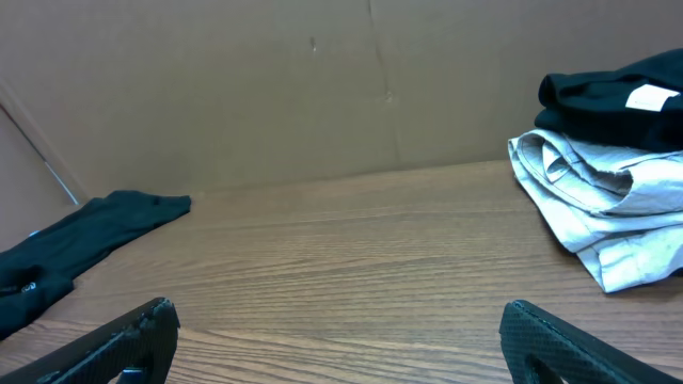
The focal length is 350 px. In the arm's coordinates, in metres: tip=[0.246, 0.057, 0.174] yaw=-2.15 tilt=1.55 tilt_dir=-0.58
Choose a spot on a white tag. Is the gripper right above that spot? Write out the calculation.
White tag: at (648, 96)
Going straight down, the gripper lands: below the picture
Error right in the picture ≈ 0.264 m
Error up in the picture ≈ 0.234 m
Picture right, in the arm's axes = (cos(yaw), sin(yaw)) = (cos(-2.15), sin(-2.15)) = (-0.547, -0.837)
Picture up, in the arm's axes = (-sin(yaw), cos(yaw)) = (0.837, -0.547)
Move = error right × picture right + error up × picture up = 0.264 × (-0.547, -0.837) + 0.234 × (0.837, -0.547) = (0.051, -0.349) m
Target = tip + move = (0.246, 0.057) + (0.051, -0.349) = (0.297, -0.292) m
Distance to move = √(0.051² + (-0.349)²) = 0.353 m
Lined up (within 0.02 m)? 0.353 ≥ 0.02, so no
